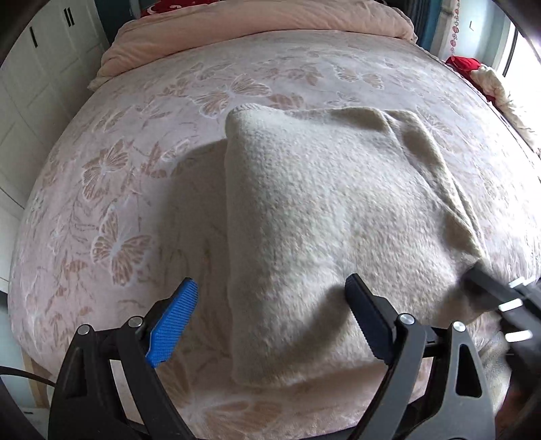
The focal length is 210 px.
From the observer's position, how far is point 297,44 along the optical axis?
486 mm

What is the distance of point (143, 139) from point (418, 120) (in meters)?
0.408

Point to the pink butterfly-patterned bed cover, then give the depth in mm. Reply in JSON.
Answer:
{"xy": [112, 189], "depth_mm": 243}

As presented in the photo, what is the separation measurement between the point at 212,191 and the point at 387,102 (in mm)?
355

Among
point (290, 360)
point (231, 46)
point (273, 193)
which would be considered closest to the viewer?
point (290, 360)

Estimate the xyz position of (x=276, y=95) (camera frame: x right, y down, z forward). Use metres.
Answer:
(0.012, -0.217, 0.316)

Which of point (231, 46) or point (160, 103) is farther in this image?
point (231, 46)

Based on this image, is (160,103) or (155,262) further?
(160,103)

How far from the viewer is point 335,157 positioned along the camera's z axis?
156mm

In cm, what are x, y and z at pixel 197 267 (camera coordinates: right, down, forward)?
(-6.7, 4.3, 18.4)

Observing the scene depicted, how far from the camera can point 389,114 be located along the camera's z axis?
0.615ft

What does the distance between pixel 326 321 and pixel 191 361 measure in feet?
0.414

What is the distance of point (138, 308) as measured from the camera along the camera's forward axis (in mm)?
163

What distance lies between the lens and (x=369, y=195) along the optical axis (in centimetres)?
13.8

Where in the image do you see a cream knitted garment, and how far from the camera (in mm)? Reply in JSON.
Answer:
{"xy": [331, 216], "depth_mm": 128}

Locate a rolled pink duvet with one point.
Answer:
(256,24)

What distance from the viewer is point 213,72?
39.6cm

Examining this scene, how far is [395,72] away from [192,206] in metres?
0.618

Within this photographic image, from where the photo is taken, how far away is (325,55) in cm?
42.7

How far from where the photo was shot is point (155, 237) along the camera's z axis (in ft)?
0.663
